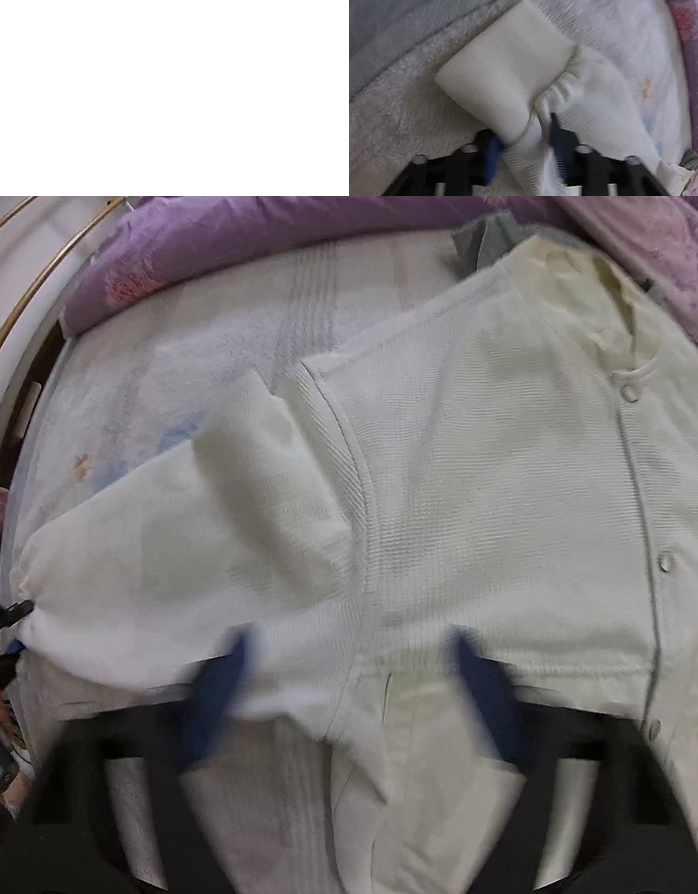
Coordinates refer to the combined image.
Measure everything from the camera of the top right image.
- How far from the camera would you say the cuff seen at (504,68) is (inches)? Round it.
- Estimated at 5 inches.
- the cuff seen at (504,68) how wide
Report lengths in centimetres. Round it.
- It's about 6 centimetres across.
